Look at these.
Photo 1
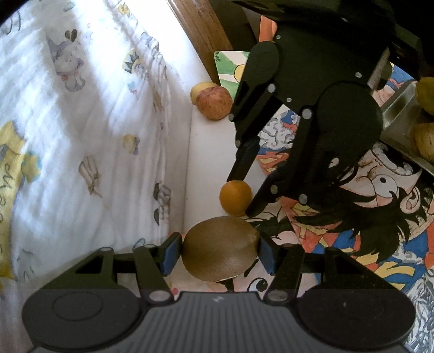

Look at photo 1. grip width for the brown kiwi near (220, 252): 51 mm
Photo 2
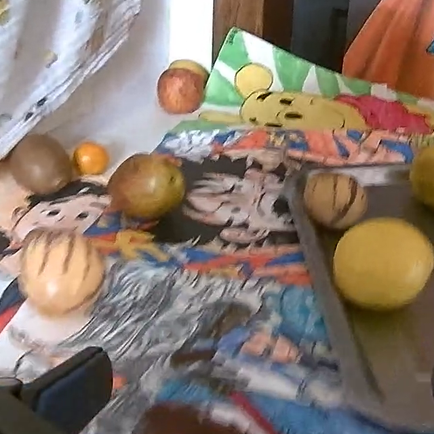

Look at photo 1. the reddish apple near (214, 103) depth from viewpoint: 328 mm
